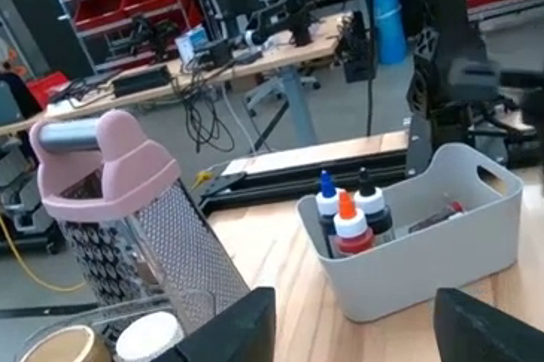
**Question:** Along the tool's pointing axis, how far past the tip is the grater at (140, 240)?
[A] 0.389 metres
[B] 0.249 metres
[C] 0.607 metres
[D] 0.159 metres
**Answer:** [B] 0.249 metres

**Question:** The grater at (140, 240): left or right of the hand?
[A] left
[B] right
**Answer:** [A] left

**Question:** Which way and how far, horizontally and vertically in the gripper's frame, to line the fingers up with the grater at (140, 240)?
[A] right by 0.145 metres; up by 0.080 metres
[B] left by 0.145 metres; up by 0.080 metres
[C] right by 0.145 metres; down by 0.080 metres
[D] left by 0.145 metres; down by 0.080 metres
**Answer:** [D] left by 0.145 metres; down by 0.080 metres

